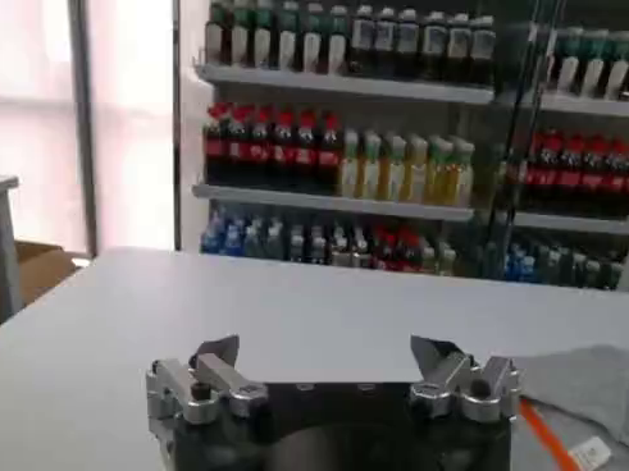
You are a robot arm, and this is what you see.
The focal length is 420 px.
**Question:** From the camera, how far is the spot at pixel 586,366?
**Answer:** 0.426 metres

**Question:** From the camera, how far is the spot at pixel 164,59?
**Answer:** 1.814 metres

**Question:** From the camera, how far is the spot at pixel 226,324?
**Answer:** 0.442 metres

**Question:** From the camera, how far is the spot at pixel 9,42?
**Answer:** 1.796 metres

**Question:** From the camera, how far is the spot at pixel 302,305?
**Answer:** 0.500 metres

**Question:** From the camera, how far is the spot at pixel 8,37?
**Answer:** 1.788 metres

